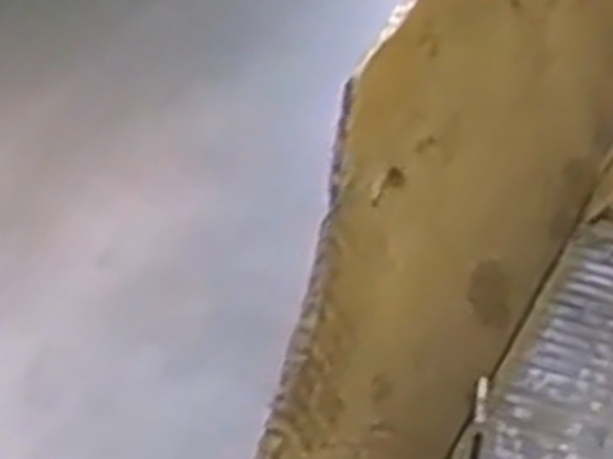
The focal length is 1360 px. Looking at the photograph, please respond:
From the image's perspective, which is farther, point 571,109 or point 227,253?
point 227,253

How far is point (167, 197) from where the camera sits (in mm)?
1888

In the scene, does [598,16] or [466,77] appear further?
[598,16]

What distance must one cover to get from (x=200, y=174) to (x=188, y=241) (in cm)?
12.6

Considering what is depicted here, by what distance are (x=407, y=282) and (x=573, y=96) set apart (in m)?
0.173

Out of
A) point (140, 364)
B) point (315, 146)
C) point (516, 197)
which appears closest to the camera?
point (516, 197)

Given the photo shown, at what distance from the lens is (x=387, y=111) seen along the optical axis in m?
0.543

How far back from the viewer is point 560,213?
643mm

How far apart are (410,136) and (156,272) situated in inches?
49.40

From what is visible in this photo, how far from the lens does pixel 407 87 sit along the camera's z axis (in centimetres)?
54.9

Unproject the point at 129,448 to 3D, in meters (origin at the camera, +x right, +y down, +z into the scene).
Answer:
(-0.199, 0.248, 1.574)

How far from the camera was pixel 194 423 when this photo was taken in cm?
157.9

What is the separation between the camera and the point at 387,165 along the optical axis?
543mm

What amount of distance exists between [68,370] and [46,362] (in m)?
0.033

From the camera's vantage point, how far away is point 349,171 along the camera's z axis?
1.755 feet

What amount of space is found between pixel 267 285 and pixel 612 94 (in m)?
1.035

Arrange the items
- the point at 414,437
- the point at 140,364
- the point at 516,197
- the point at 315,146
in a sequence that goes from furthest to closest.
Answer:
the point at 315,146 → the point at 140,364 → the point at 516,197 → the point at 414,437

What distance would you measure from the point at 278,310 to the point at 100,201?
383 millimetres

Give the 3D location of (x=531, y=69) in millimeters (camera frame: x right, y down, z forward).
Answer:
(107, -76, 641)

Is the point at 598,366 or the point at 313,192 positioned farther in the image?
the point at 313,192

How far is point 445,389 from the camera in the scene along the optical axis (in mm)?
571

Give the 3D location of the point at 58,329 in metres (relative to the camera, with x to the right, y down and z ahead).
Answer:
(-0.306, 0.124, 1.733)

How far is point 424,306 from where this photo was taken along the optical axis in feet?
1.846
